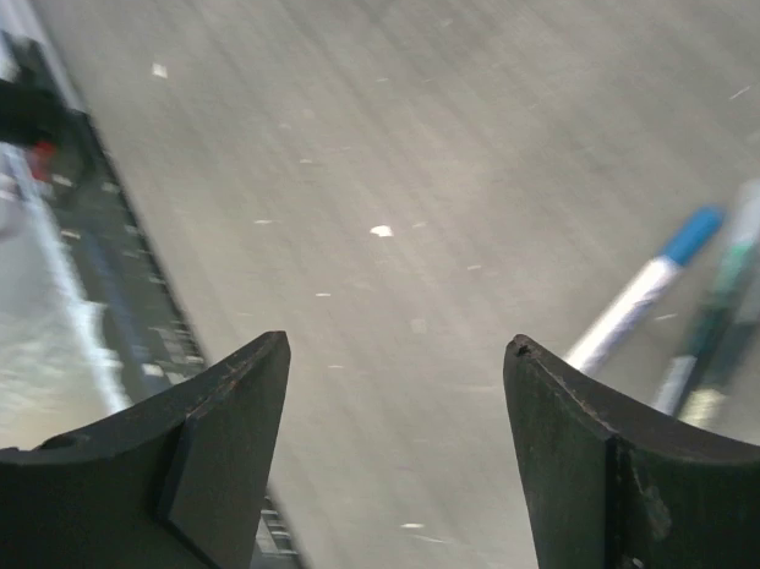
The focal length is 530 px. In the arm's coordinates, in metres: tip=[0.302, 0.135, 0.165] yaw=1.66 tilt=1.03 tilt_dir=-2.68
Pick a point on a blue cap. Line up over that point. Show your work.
Blue cap: pixel (701, 225)
Where the gripper would land: (548, 327)
Error right in the picture ~ 0.075 m
Error up in the picture ~ 0.048 m
Picture right, in the arm's axes = (cos(yaw), sin(yaw)) = (cos(1.66), sin(1.66)) = (-0.089, 0.996)
Picture up, in the arm's axes = (-sin(yaw), cos(yaw)) = (-0.996, -0.089)
Move = error right * picture right + error up * picture up = 0.075 * (-0.089, 0.996) + 0.048 * (-0.996, -0.089) = (-0.054, 0.070) m
Goal = tip + move = (0.302, 0.135) + (-0.054, 0.070) = (0.248, 0.205) m
Length of the move = sqrt((-0.054)**2 + 0.070**2) = 0.088 m
Lined up before the move (within 0.02 m)? 0.088 >= 0.02, so no
